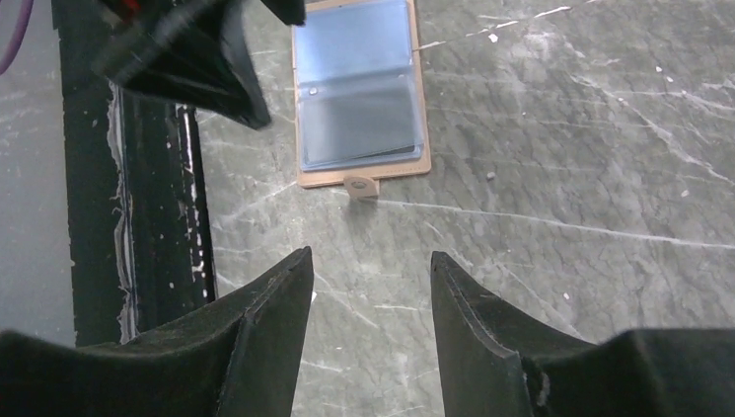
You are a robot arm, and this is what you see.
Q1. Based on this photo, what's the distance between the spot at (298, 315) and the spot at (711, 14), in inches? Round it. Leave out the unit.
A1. 15

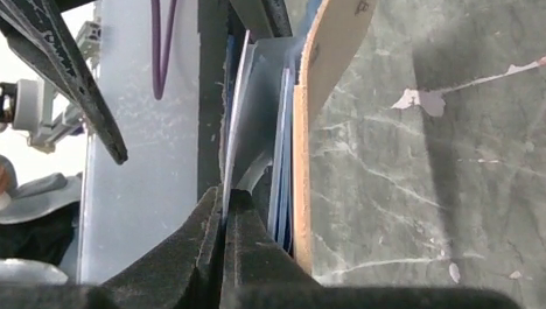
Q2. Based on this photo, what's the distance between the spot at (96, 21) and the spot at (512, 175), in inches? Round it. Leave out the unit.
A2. 31

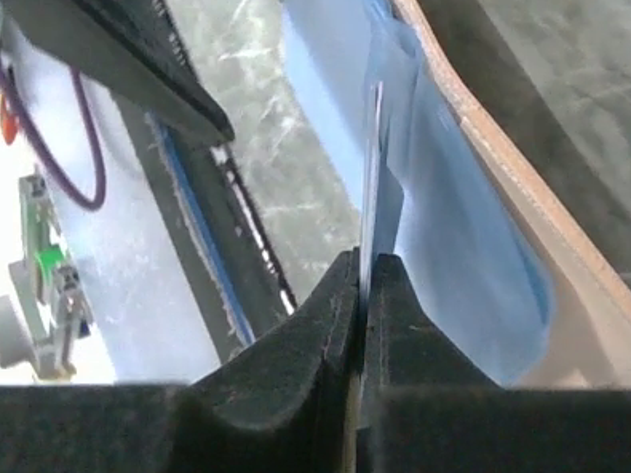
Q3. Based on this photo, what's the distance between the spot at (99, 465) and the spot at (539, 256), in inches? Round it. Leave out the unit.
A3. 4

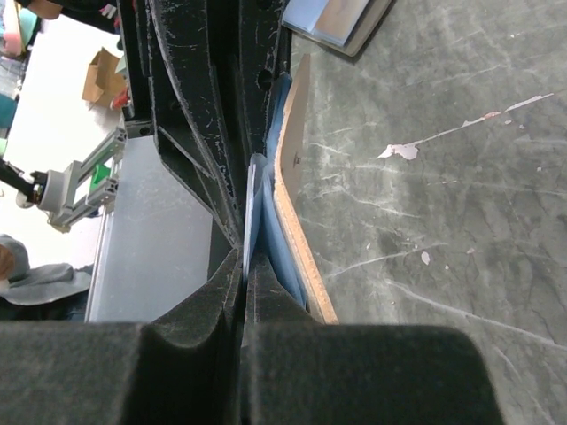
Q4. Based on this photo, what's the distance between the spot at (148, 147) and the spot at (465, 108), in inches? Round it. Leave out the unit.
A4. 23

